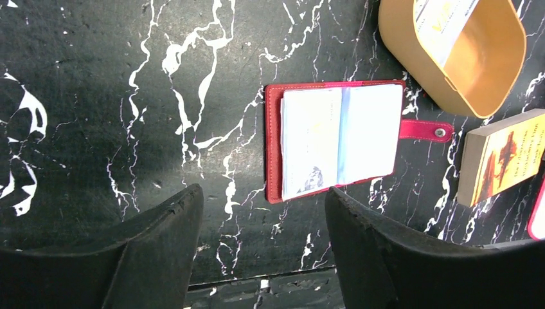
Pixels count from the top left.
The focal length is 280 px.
How far are the pincers' tips from the red card holder @ (415, 129)? Tell me briefly.
Answer: The straight-line distance between the gripper tips and the red card holder @ (415, 129) is 230 mm.
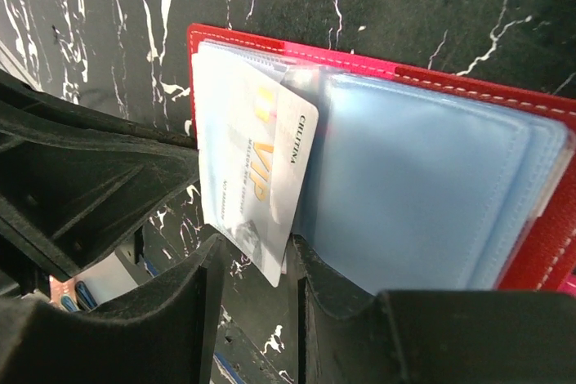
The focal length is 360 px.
How far are the pincers' tips from the red card holder @ (564, 232)? Tell me briefly.
Answer: The straight-line distance between the gripper tips and the red card holder @ (564, 232) is 102 mm.
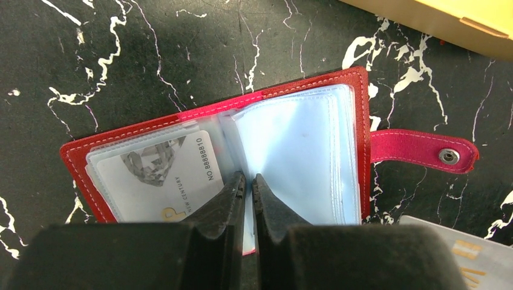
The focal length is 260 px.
How far are the pincers' tips from the white credit card @ (161, 179)? Tell me briefly.
Answer: The straight-line distance between the gripper tips and the white credit card @ (161, 179) is 47 mm.
